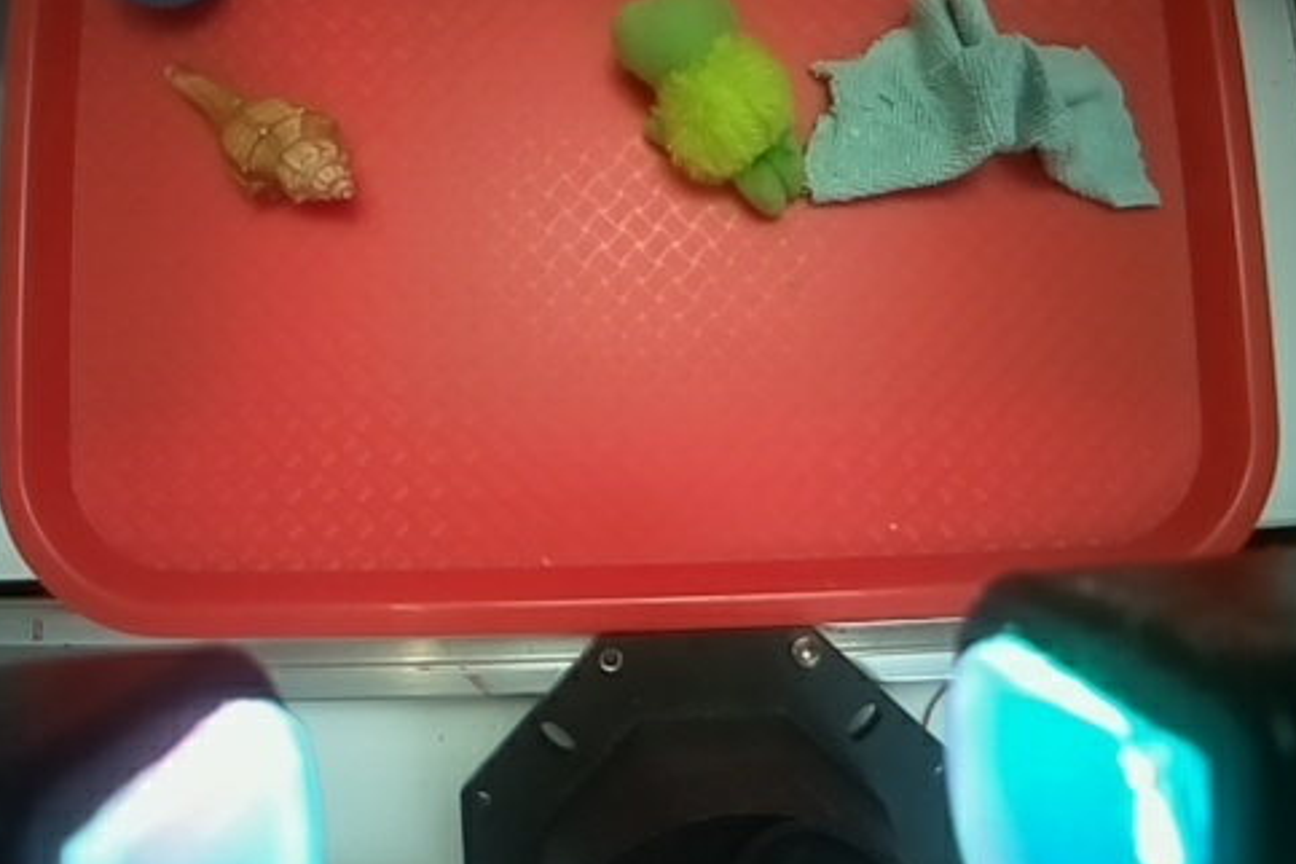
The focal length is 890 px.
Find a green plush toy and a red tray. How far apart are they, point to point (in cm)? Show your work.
Green plush toy: at (712, 92), depth: about 26.7 cm
Red tray: at (634, 489), depth: about 28.2 cm
Offset in the image plane: about 12.4 cm
Depth offset = 28.2 - 26.7 = 1.5 cm
Straight-line distance = sqrt(offset in the image plane^2 + depth offset^2) = sqrt(12.4^2 + 1.5^2) = 12.5 cm
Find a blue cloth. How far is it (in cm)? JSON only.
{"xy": [983, 114], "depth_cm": 27.3}
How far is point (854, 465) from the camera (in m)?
0.283
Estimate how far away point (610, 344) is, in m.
0.284
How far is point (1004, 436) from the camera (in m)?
0.285
